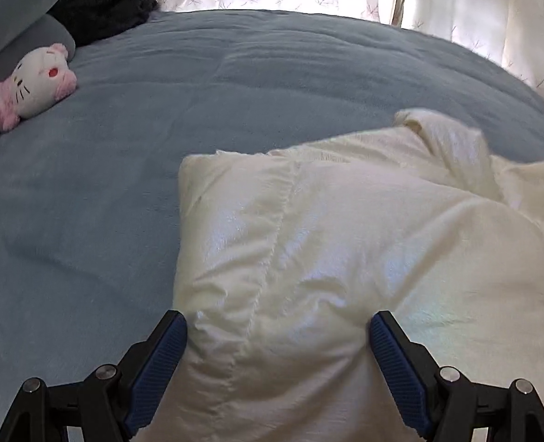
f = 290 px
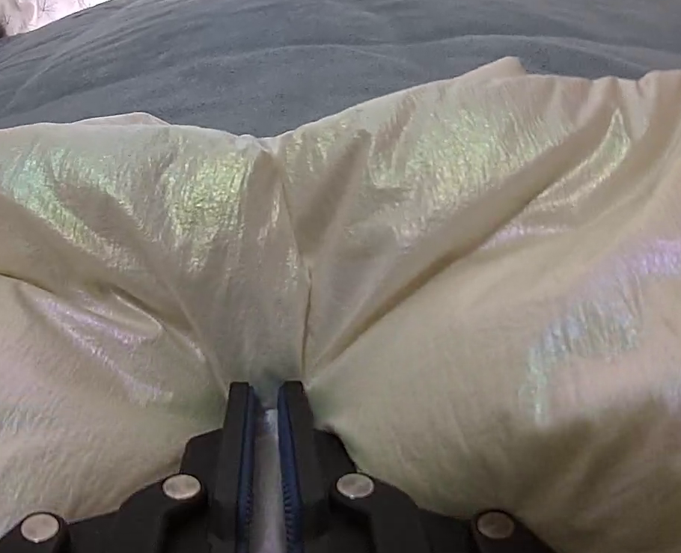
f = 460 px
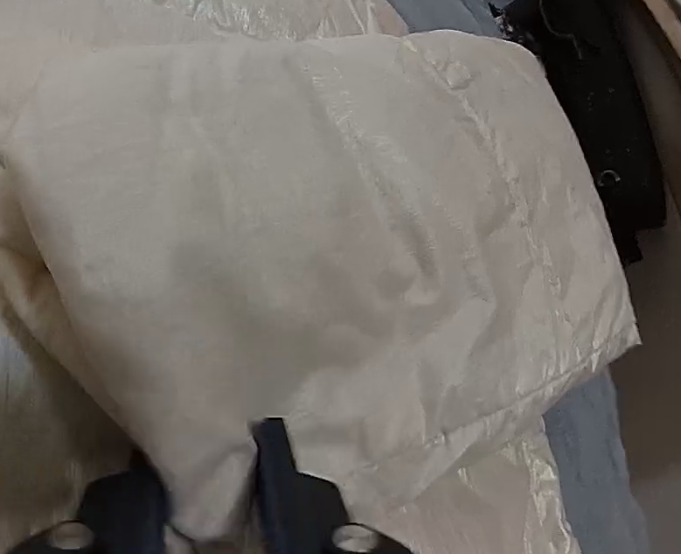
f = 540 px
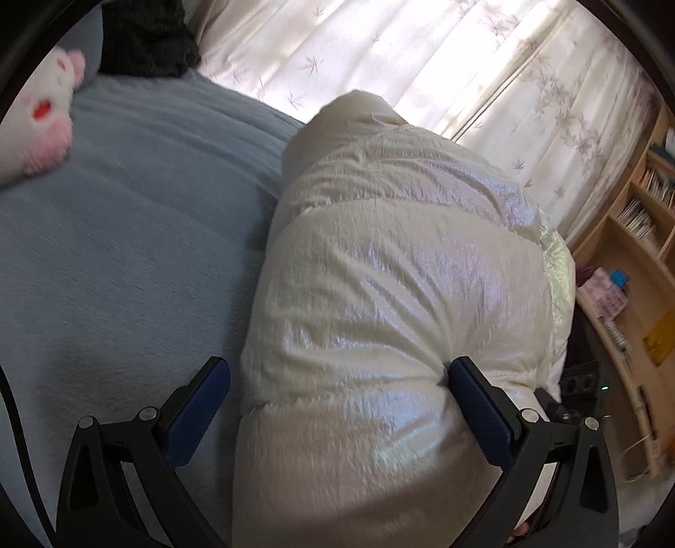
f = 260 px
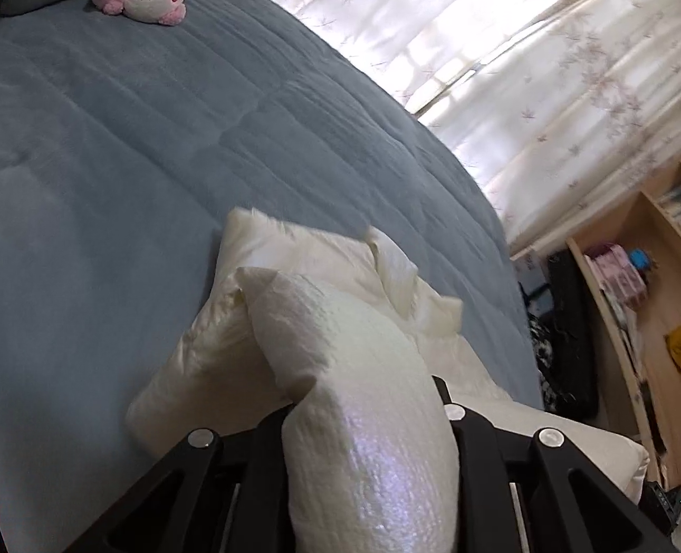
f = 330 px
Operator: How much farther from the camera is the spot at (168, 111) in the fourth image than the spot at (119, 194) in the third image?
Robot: 2.2 inches
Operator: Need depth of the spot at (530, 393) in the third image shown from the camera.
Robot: Around 6.7 inches
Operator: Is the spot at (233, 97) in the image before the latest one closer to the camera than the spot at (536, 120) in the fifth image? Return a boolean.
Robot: True
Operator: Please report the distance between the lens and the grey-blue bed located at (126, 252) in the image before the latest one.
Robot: Around 3.0 inches
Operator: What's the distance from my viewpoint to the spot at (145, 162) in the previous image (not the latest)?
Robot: Around 4.4 inches
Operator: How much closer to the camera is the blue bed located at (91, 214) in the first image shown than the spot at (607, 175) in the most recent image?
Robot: 33.6 inches
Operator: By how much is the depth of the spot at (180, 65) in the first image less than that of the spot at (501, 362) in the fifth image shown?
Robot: 8.7 inches
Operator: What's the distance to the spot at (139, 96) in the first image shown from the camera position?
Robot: Around 15.0 inches
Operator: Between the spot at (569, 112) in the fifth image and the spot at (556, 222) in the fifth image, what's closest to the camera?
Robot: The spot at (569, 112) in the fifth image
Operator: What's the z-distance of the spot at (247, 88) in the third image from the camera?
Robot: Around 5.6 inches
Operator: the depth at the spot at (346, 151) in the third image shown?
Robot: Around 5.9 inches
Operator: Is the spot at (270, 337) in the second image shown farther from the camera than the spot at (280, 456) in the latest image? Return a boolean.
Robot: True
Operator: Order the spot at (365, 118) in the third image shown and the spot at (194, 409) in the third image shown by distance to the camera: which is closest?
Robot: The spot at (194, 409) in the third image shown
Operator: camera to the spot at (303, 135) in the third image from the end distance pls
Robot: Around 5.7 inches
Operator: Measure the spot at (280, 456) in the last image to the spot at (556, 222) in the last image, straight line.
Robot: Around 64.7 inches
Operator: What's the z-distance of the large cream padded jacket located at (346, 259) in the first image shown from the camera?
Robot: Around 5.9 inches
